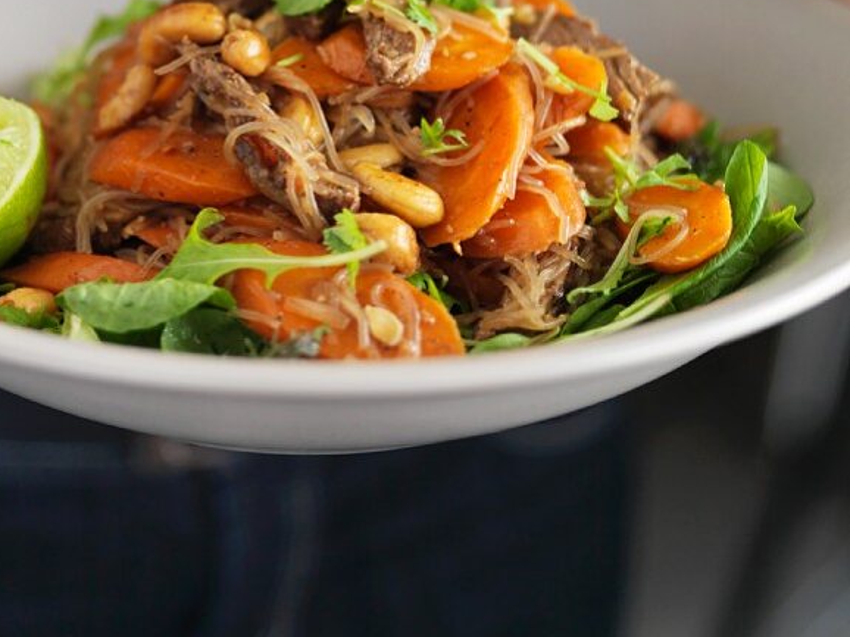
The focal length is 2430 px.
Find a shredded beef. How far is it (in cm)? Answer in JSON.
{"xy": [263, 144], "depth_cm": 59.2}
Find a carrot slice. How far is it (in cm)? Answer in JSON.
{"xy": [346, 337], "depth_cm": 53.7}
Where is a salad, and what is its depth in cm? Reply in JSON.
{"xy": [325, 174], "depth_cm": 58.3}
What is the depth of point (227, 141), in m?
0.600
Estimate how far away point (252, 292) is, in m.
0.555
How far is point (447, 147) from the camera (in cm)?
59.6
